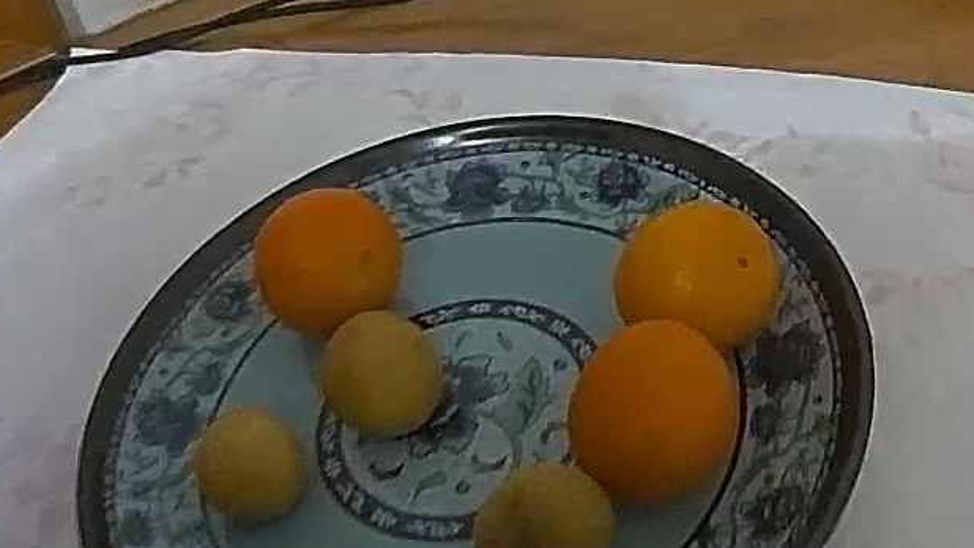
Query: If the small brownish-yellow round fruit at [380, 362] had to go to where the blue patterned plate at [513, 213] is, what would the move be in the camera's left/right, up/down and forward/back directions?
Result: 2.7cm to the right, then 4.0cm up, then 5.3cm forward.
Query: Is the small brownish-yellow round fruit at [380, 362] more than 1.4cm wide from edge to edge? Write 1 for yes and 0 for no.
Result: 1
